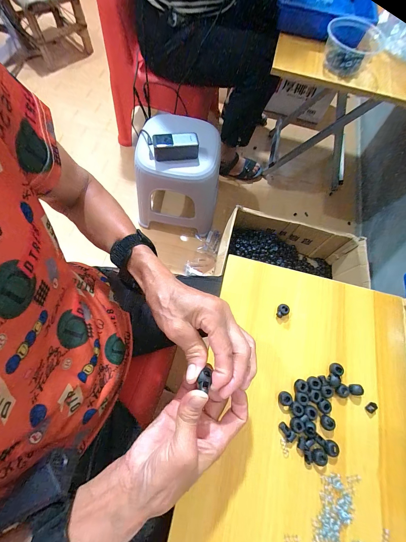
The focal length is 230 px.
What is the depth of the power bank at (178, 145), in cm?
65.9
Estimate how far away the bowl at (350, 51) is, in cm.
55.4
